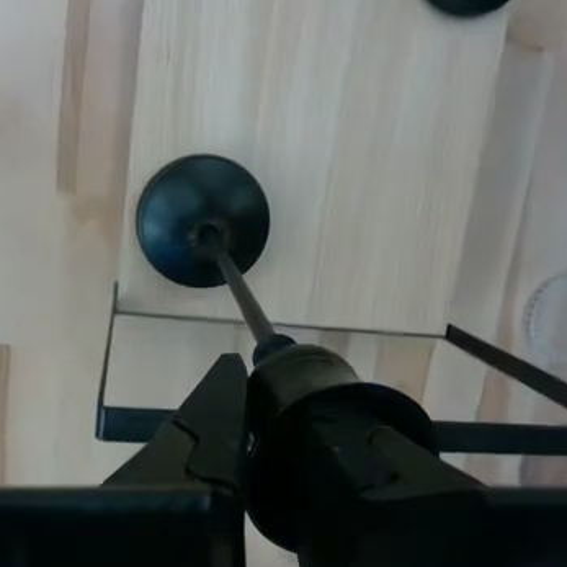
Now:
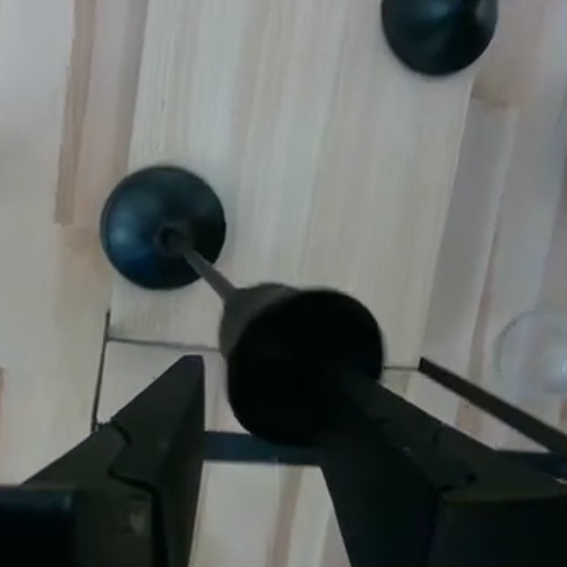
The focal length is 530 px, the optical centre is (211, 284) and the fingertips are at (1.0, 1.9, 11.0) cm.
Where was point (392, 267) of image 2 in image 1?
[417, 246]
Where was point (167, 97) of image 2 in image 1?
[173, 40]
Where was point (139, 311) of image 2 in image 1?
[149, 283]
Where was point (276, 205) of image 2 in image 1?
[293, 171]
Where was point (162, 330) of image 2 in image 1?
[172, 303]
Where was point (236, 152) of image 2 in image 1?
[249, 114]
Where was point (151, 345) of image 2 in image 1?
[159, 318]
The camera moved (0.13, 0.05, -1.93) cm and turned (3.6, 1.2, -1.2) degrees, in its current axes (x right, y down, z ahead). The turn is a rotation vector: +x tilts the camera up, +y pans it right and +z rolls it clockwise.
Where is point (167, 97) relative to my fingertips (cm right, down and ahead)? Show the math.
In image 1: (173, 40)
Lens distortion: small, but the point shifts too little to triangulate reliably
Estimated depth ≈ 31.4 cm
Right of the camera = (x − centre x) × depth ÷ focal length = (167 − 211) × 31.4 ÷ 530 = -2.6 cm
Down from the camera = (y − centre y) × depth ÷ focal length = (97 − 284) × 31.4 ÷ 530 = -11.1 cm
Offset = (right, down, depth) − fingertips = (-2.6, -11.1, 31.4) − (1.0, 1.9, 11.0) = (-3.6, -13.0, 20.4) cm
Is that point where the fingertips would close? no
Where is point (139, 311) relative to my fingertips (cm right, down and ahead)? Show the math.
In image 1: (149, 283)
Lens distortion: small
Corrected for the turn = (149, 283) rotated by (-3.6, -1.2, 1.2) degrees = (137, 315)
Shift in y = 315 − 311 = 4 px, too small to triangulate
Estimated depth ≈ 32.8 cm
Right of the camera = (x − centre x) × depth ÷ focal length = (139 − 211) × 32.8 ÷ 530 = -4.5 cm
Down from the camera = (y − centre y) × depth ÷ focal length = (311 − 284) × 32.8 ÷ 530 = 1.7 cm
Offset = (right, down, depth) − fingertips = (-4.5, 1.7, 32.8) − (1.0, 1.9, 11.0) = (-5.5, -0.2, 21.8) cm
Is that point where the fingertips would close? no
